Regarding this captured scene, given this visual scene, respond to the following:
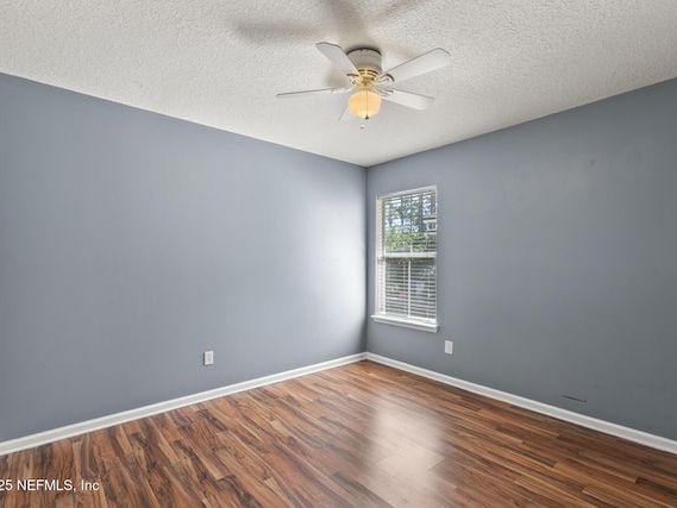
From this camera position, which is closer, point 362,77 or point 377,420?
point 362,77

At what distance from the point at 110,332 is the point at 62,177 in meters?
1.18

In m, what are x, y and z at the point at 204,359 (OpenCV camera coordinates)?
(-1.20, 0.95, 3.30)

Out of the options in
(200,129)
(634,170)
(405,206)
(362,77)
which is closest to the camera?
(362,77)

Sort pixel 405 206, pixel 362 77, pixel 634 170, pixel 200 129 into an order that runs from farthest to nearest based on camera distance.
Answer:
pixel 405 206, pixel 200 129, pixel 634 170, pixel 362 77

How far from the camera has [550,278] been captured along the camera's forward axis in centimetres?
298

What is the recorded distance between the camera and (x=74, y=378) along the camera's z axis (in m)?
2.68

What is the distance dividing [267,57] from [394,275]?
9.36ft

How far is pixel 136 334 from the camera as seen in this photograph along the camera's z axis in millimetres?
2940

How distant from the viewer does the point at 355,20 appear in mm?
1855

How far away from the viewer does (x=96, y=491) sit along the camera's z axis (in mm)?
2039

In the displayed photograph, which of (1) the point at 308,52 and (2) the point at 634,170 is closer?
(1) the point at 308,52

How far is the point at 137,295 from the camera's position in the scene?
9.68 feet

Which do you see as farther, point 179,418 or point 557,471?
point 179,418

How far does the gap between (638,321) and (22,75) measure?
15.0 ft

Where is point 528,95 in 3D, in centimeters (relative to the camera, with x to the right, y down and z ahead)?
(142, -118, 265)

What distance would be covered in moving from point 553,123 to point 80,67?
11.5 ft

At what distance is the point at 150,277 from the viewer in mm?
3014

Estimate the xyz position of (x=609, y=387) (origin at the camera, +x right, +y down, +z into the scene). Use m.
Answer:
(2.02, 0.99, 2.63)

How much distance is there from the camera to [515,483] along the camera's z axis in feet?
6.66

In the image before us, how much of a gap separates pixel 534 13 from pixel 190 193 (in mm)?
2793

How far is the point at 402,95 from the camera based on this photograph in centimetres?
229

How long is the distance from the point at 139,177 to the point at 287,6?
191 cm
